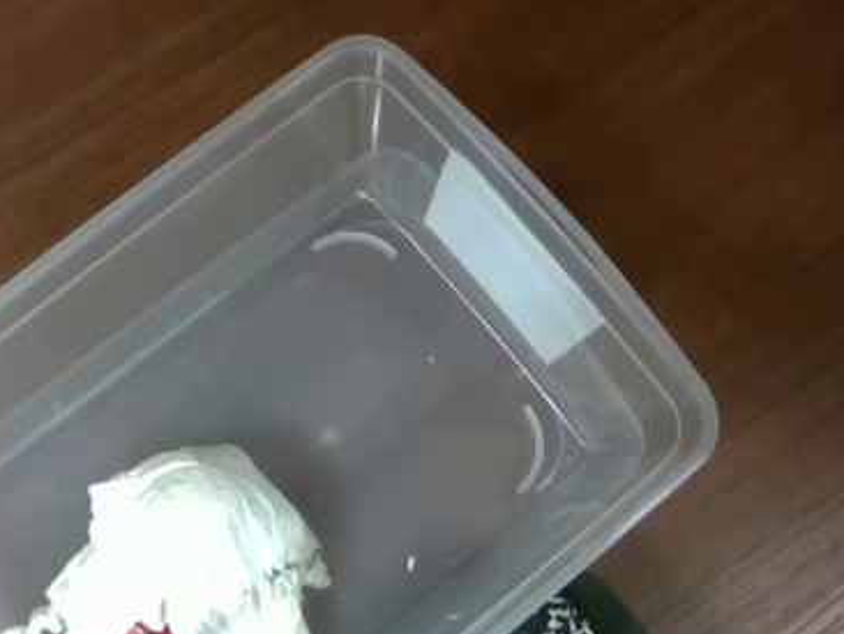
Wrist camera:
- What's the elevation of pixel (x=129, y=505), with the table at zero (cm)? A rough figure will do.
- 4 centimetres
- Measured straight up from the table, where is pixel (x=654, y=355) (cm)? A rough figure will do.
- 10 centimetres
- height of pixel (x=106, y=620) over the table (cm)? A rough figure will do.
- 3 centimetres
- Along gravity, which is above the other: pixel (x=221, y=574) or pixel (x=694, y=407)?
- pixel (x=694, y=407)
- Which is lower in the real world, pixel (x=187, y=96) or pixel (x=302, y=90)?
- pixel (x=187, y=96)
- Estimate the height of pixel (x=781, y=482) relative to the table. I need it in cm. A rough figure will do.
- 0 centimetres
